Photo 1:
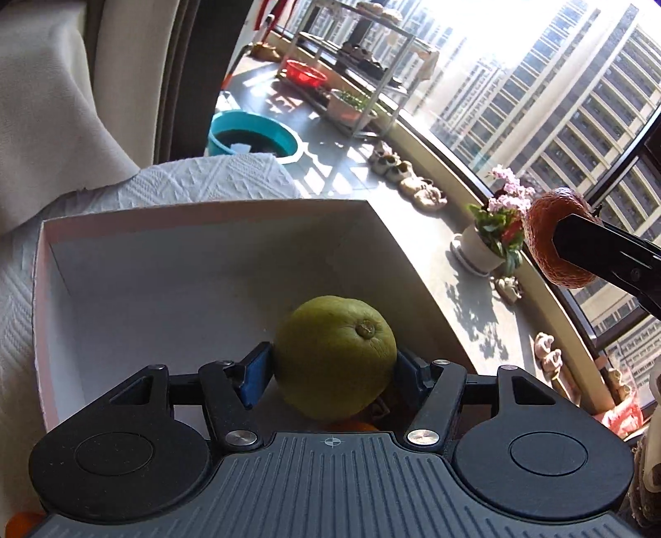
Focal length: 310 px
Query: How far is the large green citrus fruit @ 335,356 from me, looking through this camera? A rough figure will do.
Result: 110 mm.
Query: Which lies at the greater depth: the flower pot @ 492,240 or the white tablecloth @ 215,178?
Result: The flower pot.
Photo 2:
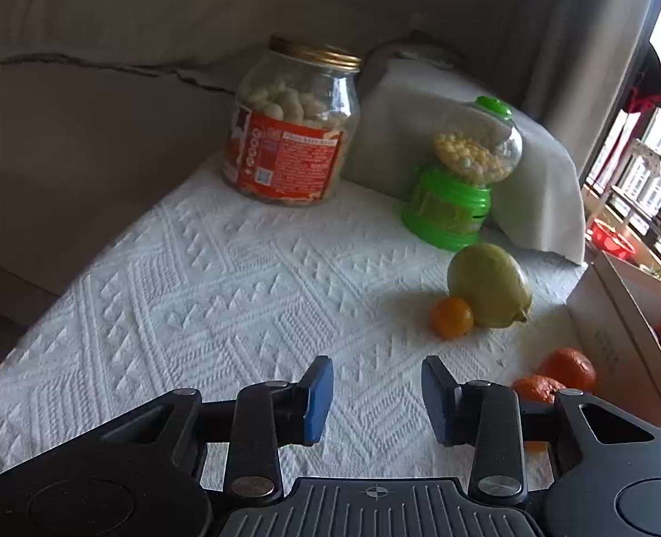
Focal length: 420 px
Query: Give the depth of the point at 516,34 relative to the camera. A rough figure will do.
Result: 699 mm.
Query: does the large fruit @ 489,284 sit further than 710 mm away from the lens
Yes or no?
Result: No.
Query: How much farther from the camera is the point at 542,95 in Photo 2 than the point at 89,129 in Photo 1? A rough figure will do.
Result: 424 mm.
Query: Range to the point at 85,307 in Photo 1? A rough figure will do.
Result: 137 mm.
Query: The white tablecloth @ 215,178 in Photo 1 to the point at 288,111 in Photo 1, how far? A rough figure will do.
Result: 1714 mm.
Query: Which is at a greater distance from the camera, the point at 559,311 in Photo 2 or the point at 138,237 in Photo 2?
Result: The point at 559,311 in Photo 2.
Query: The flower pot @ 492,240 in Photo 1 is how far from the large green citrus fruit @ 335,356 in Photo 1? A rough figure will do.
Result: 1449 mm.
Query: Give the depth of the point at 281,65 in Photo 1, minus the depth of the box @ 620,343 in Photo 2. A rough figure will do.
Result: 1734 mm.
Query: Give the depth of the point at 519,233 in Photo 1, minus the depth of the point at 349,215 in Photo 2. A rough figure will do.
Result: 883 mm.
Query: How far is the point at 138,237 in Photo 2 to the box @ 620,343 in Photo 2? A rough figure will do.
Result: 373 mm.
